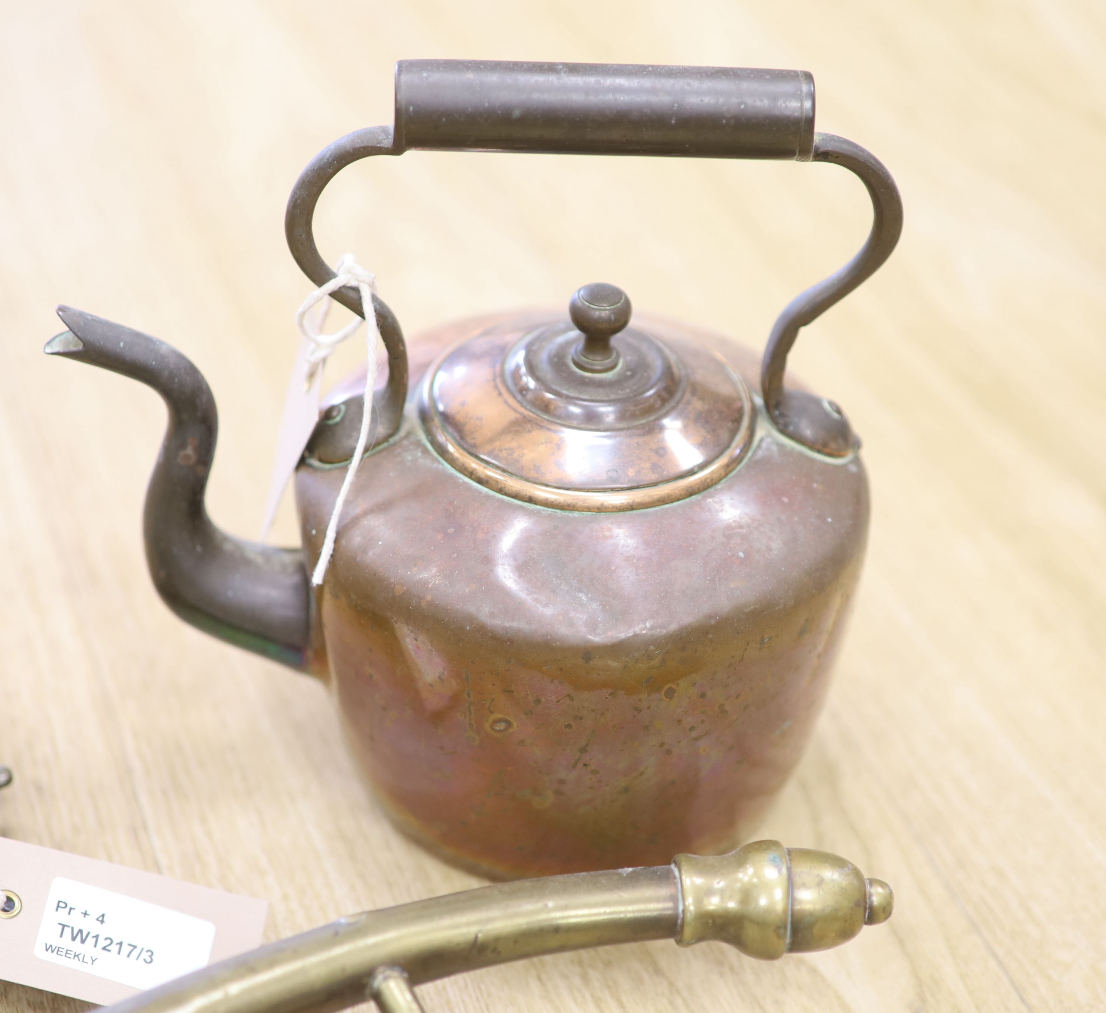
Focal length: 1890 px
(1) I'm curious how wide the white string tag tie is. Use centimeters. Digits only.
Solution: 3
(2) Please, the length of the white string tag tie, in centimeters? Digits only.
Solution: 12
(3) Grasp planning: width of the copper kettle, in centimeters? Digits only.
Solution: 28
(4) What's the distance to the kettle spout near (179,512) from the camera position, in centimeters? Digits only.
Solution: 67
(5) What would a ruler say the kettle spout near (179,512) is, lengthwise, in centimeters? Digits only.
Solution: 15
